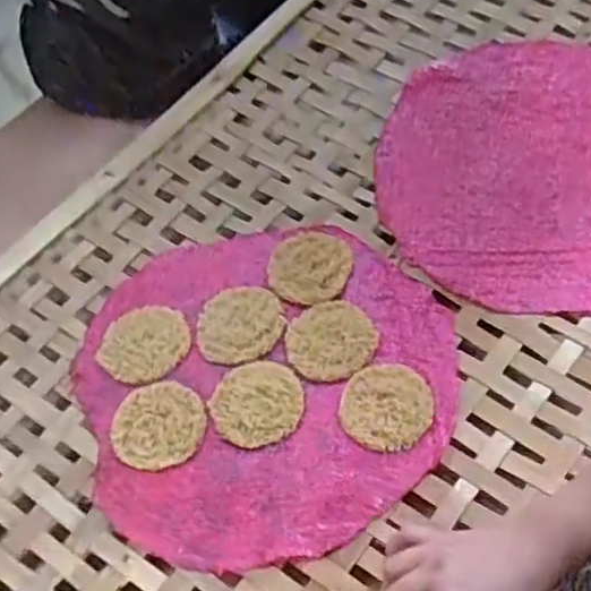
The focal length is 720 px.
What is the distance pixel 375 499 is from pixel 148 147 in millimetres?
474

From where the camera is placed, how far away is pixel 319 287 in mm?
692

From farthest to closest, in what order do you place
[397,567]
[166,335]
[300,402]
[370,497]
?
[166,335] → [300,402] → [370,497] → [397,567]

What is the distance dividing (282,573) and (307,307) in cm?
24.5

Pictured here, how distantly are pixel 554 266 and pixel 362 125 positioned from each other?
267 millimetres

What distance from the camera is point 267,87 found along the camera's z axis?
86.4cm

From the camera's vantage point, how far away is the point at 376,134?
0.796m

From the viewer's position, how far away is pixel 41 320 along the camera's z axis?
0.745m

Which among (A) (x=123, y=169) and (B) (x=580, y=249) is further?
(A) (x=123, y=169)

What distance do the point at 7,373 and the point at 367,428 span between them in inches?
13.36

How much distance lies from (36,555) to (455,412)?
14.27 inches

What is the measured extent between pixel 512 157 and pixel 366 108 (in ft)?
0.570

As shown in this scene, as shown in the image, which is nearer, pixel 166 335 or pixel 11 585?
pixel 11 585

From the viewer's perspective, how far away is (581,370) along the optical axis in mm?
597

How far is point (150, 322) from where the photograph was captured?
0.709 meters

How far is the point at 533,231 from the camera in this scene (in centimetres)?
68.6

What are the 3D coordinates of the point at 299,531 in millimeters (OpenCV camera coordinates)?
(4, 189, 566)

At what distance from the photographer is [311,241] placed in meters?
0.717

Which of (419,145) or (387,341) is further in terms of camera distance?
(419,145)

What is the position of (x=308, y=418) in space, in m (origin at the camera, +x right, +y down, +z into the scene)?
(0.013, 0.107, 0.621)

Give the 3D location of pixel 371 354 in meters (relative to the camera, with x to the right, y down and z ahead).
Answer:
(0.070, 0.054, 0.641)

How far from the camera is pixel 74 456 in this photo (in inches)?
25.46

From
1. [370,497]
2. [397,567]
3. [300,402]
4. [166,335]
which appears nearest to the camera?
[397,567]
